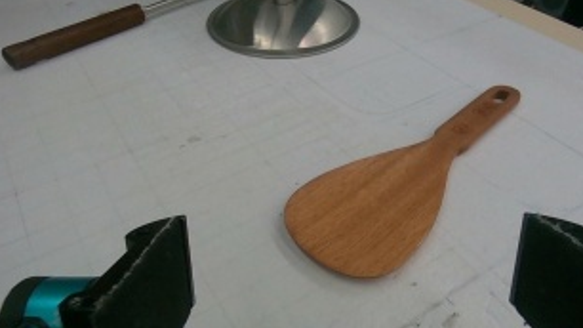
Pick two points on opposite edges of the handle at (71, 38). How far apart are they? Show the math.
Real size ≈ 12.5 cm
Edge pixels: (6, 60), (144, 14)
Size in pixels = √((144 − 6)² + (60 − 14)²) = 145 px
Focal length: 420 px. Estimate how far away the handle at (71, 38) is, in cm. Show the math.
Depth = focal length × real size ÷ size in pixels = 420 × 12.5 ÷ 145 = 36.2 cm
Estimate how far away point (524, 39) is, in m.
0.38
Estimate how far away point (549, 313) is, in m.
0.08
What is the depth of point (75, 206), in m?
0.24
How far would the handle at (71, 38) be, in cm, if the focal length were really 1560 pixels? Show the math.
Depth = focal length × real size ÷ size in pixels = 1560 × 12.5 ÷ 145 = 134.5 cm
